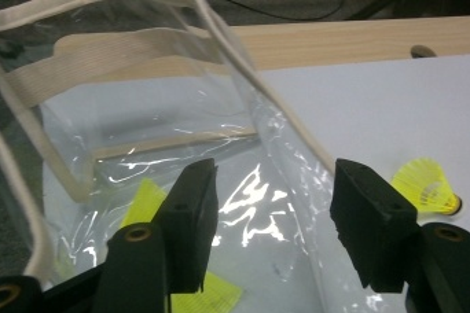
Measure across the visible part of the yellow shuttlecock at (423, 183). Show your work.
Real size ≈ 7.3 cm
Edges: (405, 165), (454, 213)
Size in pixels = √((454 − 405)² + (213 − 165)²) = 69 px
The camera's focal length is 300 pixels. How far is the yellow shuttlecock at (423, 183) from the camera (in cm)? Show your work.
Depth = focal length × real size ÷ size in pixels = 300 × 7.3 ÷ 69 = 31.7 cm
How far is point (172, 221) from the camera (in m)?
0.072
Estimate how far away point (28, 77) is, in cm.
20.4
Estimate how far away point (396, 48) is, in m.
0.487
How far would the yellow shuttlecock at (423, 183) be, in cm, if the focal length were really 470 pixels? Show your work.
Depth = focal length × real size ÷ size in pixels = 470 × 7.3 ÷ 69 = 49.7 cm
